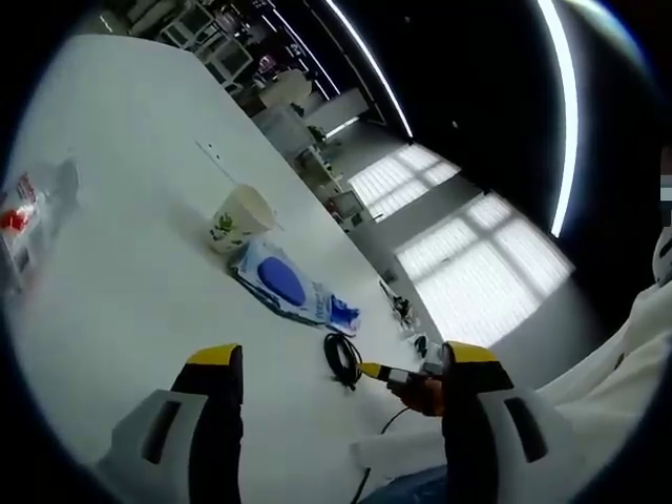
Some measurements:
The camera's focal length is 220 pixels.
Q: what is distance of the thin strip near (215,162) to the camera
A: 14.6 in
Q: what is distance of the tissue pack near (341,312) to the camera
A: 19.3 in
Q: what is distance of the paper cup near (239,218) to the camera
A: 9.3 in
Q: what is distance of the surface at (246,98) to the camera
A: 86.1 in
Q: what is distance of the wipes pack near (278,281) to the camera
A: 13.6 in
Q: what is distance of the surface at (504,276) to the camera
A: 77.3 in
